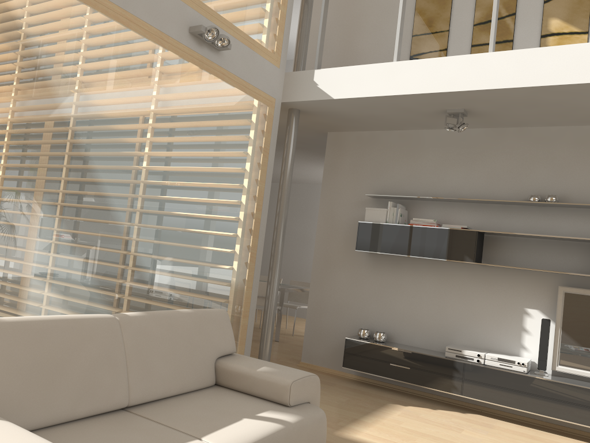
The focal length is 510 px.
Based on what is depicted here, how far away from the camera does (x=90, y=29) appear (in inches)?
124

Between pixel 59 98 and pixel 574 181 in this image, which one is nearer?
pixel 59 98

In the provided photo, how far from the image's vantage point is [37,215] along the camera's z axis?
9.67 feet

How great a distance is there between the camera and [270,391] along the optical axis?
9.11ft

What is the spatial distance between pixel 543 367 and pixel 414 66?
2819mm

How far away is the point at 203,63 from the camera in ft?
13.3

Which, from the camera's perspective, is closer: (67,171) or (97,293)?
(67,171)

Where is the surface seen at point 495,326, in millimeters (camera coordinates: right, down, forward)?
(1881, 988, 4801)

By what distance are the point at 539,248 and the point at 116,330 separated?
12.6 feet

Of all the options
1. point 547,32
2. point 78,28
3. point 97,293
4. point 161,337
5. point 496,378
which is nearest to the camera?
point 161,337

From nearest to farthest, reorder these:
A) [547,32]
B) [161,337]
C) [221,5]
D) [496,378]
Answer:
1. [161,337]
2. [221,5]
3. [496,378]
4. [547,32]

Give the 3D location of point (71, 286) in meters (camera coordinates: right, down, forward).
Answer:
(-1.38, 0.40, 3.17)

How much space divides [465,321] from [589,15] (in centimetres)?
305

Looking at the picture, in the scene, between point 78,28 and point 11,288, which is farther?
point 78,28

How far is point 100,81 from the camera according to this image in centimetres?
325

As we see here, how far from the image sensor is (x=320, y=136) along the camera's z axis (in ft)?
20.4

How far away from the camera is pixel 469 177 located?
508cm

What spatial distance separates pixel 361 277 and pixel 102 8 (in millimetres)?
3594

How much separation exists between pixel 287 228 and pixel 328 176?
4.77 metres

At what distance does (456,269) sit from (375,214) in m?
0.95

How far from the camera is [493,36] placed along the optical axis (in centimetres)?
408

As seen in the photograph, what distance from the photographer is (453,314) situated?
5.01 m

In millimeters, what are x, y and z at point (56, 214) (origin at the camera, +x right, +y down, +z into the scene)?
(-1422, -40, 3050)
